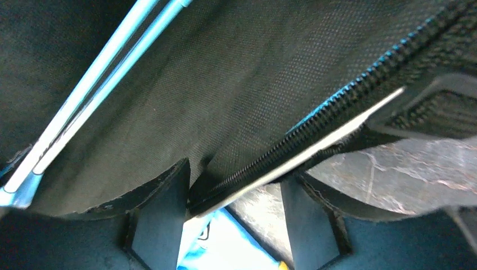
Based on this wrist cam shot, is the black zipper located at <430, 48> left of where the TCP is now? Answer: No
